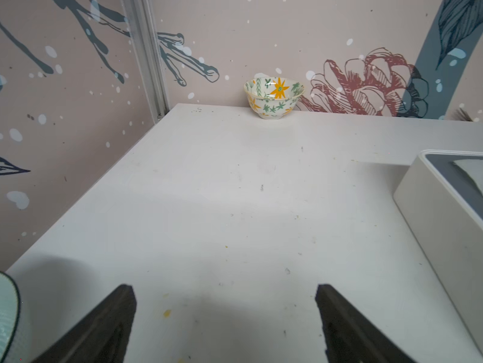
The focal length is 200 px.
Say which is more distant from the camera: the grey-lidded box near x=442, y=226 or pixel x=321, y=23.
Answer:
pixel x=321, y=23
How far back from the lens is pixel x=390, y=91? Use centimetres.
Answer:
44.8
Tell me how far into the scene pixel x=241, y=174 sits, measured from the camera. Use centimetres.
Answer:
30.1
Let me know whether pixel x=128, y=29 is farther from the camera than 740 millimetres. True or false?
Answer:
false
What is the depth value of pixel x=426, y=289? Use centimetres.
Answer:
19.0
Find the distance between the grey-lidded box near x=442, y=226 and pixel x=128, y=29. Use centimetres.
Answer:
56.3
